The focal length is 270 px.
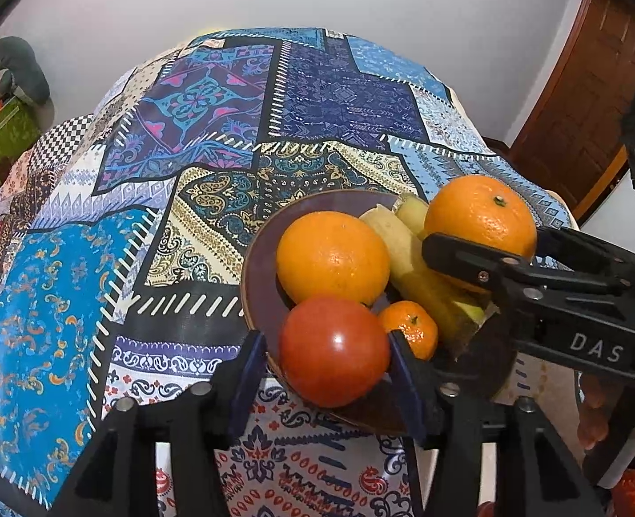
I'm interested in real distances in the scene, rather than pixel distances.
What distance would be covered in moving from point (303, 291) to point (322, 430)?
7.1cm

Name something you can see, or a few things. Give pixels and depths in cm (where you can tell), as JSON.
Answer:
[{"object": "wooden door", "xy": [592, 112]}, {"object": "corn", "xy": [420, 268]}, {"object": "patchwork cloth", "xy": [193, 166], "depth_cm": 22.4}, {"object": "small mandarin", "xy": [411, 327], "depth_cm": 12.8}, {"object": "red tomato", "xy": [334, 352], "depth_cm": 9.6}, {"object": "dark brown plate", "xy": [263, 273], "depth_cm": 15.9}]

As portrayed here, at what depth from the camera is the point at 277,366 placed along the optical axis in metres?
0.121

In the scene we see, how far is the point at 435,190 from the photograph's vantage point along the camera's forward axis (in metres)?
0.255

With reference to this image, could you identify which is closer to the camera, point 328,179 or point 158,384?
point 158,384

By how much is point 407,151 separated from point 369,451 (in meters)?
0.308

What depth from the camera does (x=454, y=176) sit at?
28.8 centimetres

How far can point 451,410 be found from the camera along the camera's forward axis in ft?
0.202

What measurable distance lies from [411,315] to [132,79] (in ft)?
1.881

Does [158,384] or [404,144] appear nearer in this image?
[158,384]

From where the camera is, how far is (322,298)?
114 millimetres

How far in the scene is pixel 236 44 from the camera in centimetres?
32.9

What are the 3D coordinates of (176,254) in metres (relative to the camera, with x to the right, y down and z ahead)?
(-0.100, -0.004, 0.176)

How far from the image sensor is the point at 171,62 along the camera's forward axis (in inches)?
12.47

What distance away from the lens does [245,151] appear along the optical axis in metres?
0.255

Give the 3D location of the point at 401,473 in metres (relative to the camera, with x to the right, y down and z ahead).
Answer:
(0.042, 0.111, 0.104)

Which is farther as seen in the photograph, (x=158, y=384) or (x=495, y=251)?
(x=158, y=384)

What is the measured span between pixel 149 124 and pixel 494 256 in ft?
1.207
